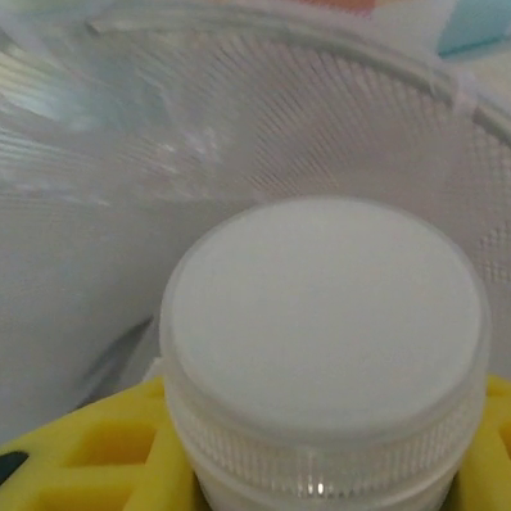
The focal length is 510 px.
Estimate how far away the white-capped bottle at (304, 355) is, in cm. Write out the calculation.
True span ≈ 3.6 cm
Edge pixels: (162, 355), (489, 355)
Span in the image = 489 − 162 = 327 px
Distance from the camera = focal length × true span / span in the image = 510 × 3.6 / 327 = 5.6 cm
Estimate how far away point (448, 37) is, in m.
0.497
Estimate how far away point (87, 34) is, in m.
0.129
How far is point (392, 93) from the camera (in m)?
0.138
